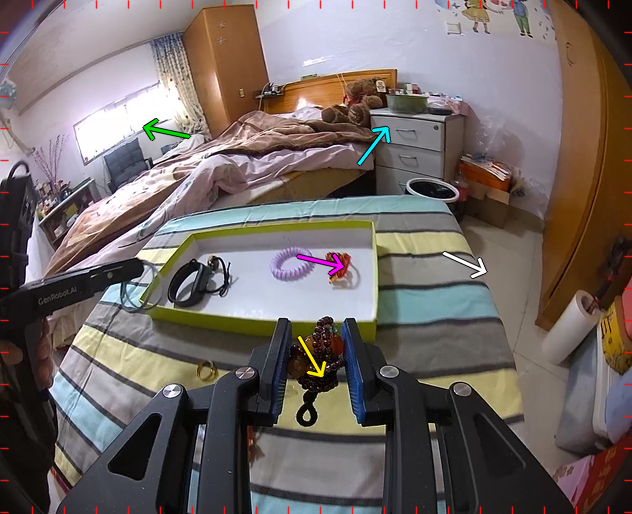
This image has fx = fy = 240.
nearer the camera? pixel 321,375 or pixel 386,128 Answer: Pixel 321,375.
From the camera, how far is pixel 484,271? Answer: 89.0 centimetres.
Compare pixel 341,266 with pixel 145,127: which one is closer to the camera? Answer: Pixel 341,266.
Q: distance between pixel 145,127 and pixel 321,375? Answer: 319.0 centimetres.
